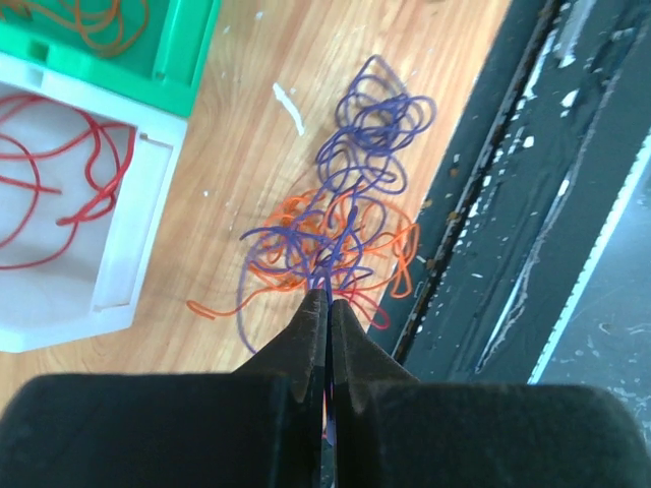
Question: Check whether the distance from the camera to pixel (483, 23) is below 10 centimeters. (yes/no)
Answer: No

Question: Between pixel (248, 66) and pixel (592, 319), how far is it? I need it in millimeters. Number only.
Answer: 339

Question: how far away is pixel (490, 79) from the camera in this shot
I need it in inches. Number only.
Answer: 12.1

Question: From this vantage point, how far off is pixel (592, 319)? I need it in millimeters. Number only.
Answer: 368

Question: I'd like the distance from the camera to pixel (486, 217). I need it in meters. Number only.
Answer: 0.326

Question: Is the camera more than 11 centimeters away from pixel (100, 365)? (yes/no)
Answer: Yes

